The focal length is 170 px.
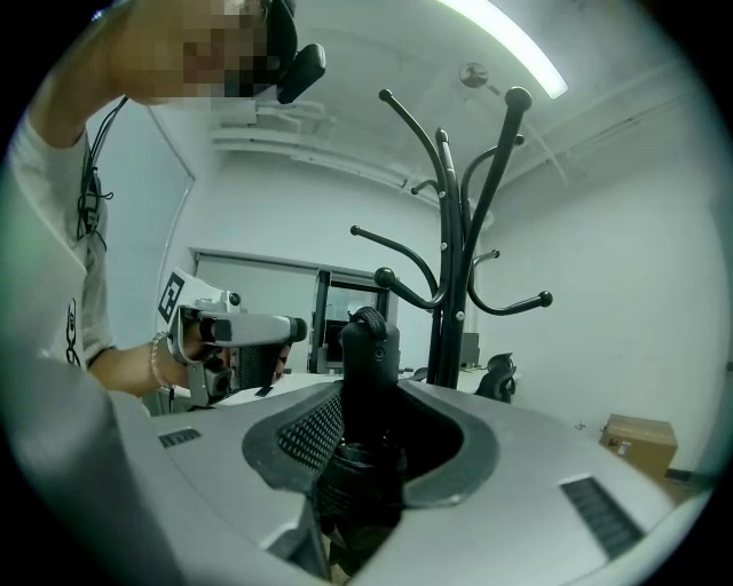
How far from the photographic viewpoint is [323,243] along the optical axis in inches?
68.62

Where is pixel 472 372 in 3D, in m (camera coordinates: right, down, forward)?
(1.275, 1.007, 1.872)

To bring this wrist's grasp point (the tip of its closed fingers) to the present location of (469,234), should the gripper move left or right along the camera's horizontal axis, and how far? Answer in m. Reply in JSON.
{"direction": "right", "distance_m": 0.125}

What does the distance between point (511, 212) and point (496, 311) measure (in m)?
2.918

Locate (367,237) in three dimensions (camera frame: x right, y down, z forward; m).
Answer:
(-0.008, -0.113, 0.344)

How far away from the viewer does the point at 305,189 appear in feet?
5.654

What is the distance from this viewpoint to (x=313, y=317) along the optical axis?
1.781 metres

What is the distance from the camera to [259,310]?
1559 millimetres

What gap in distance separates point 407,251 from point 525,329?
8.046 ft

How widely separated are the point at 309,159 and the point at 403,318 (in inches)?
80.33

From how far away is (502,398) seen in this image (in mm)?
773

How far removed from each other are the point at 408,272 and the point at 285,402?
205.8 centimetres

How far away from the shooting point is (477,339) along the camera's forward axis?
203.1 centimetres

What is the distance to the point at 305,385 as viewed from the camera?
47.55 inches

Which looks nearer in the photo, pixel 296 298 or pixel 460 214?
pixel 460 214

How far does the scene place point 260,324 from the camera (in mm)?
140

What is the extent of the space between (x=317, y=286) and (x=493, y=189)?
183.5cm

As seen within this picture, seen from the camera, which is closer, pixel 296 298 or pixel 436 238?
pixel 296 298

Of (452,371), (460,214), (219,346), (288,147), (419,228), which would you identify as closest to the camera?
(219,346)

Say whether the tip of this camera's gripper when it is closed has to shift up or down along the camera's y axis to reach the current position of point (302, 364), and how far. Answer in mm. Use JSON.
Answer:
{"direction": "down", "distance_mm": 713}

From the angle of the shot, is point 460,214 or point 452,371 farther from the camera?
point 460,214

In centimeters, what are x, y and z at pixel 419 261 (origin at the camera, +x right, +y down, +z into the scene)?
(8.0, -5.1, 27.5)

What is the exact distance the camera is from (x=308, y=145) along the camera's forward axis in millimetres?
1348

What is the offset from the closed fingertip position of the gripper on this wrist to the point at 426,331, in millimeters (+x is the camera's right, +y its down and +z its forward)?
(700, 430, 1953)

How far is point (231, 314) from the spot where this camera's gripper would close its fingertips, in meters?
0.131

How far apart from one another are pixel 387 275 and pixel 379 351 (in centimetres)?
8.8

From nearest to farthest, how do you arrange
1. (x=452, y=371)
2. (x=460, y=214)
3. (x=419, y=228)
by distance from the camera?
1. (x=452, y=371)
2. (x=460, y=214)
3. (x=419, y=228)
